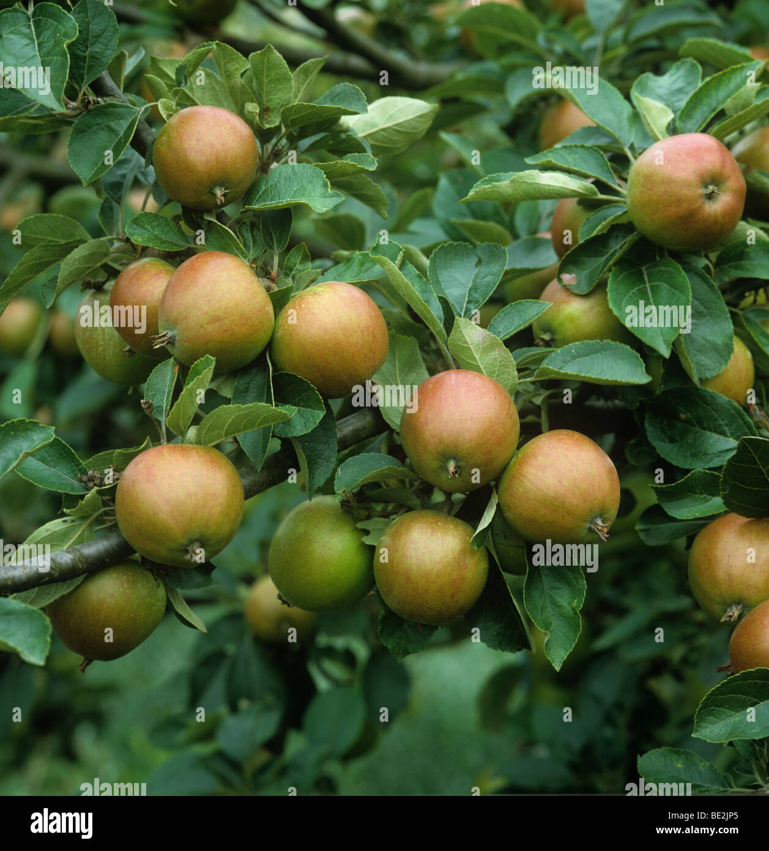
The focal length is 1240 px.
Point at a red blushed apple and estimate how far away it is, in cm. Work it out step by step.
Pixel: (460, 430)
Edge pixels: (440, 488), (479, 373)
Apparent span = √((479 - 440)² + (488 - 373)²) = 121 px
Actual span ≈ 6.9 cm
Depth = focal length · actual span / apparent span = 1240 · 6.9 / 121 = 70.7 cm
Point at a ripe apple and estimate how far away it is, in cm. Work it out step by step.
Pixel: (180, 503)
Edge pixels: (117, 517), (242, 491)
Apparent span = √((242 - 117)² + (517 - 491)²) = 128 px
Actual span ≈ 6.9 cm
Depth = focal length · actual span / apparent span = 1240 · 6.9 / 128 = 66.8 cm
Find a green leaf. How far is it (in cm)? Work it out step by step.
Pixel: (594, 363)
Edge pixels: (542, 362), (643, 365)
Apparent span = √((643 - 542)² + (365 - 362)²) = 101 px
Actual span ≈ 5.9 cm
Depth = focal length · actual span / apparent span = 1240 · 5.9 / 101 = 72.4 cm
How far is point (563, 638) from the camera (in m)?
0.710
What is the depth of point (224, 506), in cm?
67.1
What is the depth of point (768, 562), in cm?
72.3
